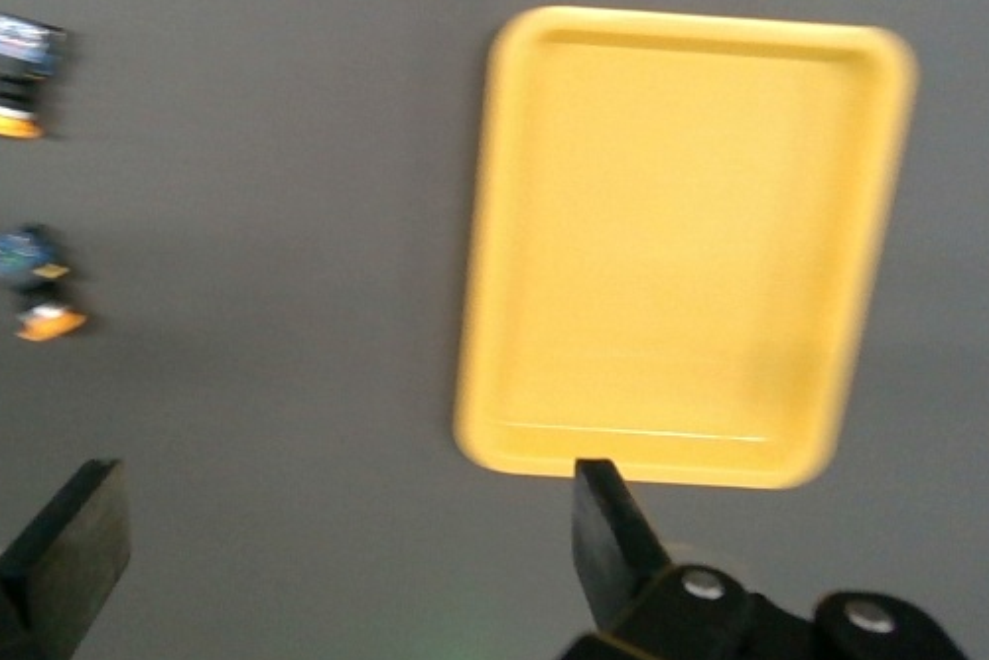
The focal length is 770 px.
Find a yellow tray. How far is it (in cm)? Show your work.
Pixel: (684, 190)
Endpoints: (662, 479), (707, 18)
Size in the image = √((707 - 662)² + (479 - 18)²) = 463 px
True size ≈ 33.1 cm
Distance = focal length × true size / size in the image = 770 × 33.1 / 463 = 55.0 cm
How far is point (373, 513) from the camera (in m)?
0.604
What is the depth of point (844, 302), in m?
0.523
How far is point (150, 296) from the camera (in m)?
0.562
